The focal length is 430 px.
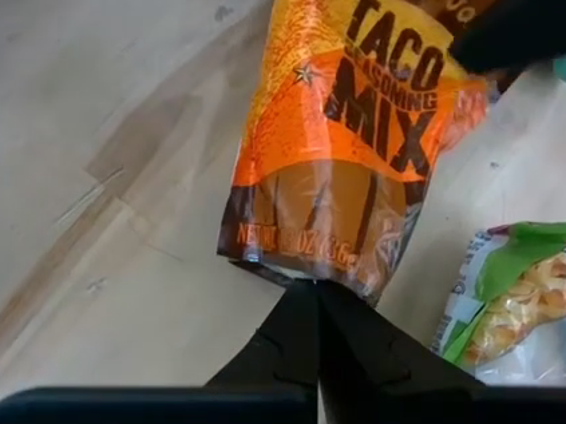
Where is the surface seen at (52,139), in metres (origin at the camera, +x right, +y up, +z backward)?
(-0.054, 0.017, -0.099)

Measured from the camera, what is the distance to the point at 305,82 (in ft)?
0.322

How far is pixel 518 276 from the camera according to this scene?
124 mm

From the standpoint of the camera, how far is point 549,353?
123mm

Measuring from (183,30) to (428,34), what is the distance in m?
0.064

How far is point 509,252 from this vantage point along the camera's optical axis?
0.421 ft

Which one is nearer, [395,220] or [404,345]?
[404,345]

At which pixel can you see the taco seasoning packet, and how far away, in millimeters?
(359, 147), 96 millimeters

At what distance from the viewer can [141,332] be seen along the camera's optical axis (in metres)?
0.112

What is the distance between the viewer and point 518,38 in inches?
4.17

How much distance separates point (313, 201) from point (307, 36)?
0.136 feet

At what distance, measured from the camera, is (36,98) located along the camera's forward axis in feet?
0.319

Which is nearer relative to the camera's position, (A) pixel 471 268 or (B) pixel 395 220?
(B) pixel 395 220

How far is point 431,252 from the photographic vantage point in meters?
0.149

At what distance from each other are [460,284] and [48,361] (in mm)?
119

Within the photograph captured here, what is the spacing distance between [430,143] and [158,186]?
69 mm

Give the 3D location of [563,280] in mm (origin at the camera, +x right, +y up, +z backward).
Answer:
(80, -19, -123)

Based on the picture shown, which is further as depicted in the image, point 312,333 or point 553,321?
point 553,321
